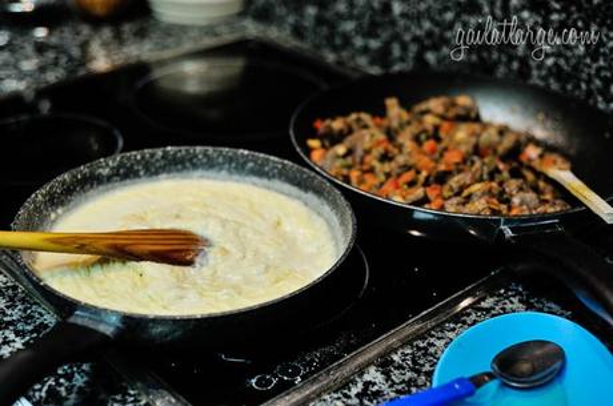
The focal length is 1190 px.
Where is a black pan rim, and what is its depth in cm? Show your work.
Pixel: (207, 314)
Endpoints: (12, 256), (356, 226)
Apparent size = sqrt((356 - 12)^2 + (256 - 226)^2) = 345 px
Actual size ≈ 23.1 cm
Distance from the camera = focal length * actual size / apparent size = 1190 * 23.1 / 345 = 79.7 cm
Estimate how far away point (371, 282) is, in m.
0.890
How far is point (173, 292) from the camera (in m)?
0.831
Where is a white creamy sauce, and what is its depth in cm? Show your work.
Pixel: (228, 268)
Endpoints: (33, 260), (332, 238)
Apparent size = sqrt((332 - 33)^2 + (260 - 238)^2) = 300 px
Actual size ≈ 22.1 cm
Distance from the camera = focal length * actual size / apparent size = 1190 * 22.1 / 300 = 87.7 cm
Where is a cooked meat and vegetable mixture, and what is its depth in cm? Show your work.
Pixel: (440, 157)
Endpoints: (309, 139), (565, 168)
Apparent size = sqrt((565 - 309)^2 + (168 - 139)^2) = 258 px
Actual size ≈ 22.1 cm
Distance from the camera = focal length * actual size / apparent size = 1190 * 22.1 / 258 = 101.9 cm
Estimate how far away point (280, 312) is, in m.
0.790
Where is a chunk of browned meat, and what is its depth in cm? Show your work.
Pixel: (449, 108)
Endpoints: (413, 107), (477, 109)
Apparent size = sqrt((477 - 413)^2 + (109 - 107)^2) = 64 px
Actual size ≈ 5.8 cm
Distance from the camera = focal length * actual size / apparent size = 1190 * 5.8 / 64 = 107.8 cm
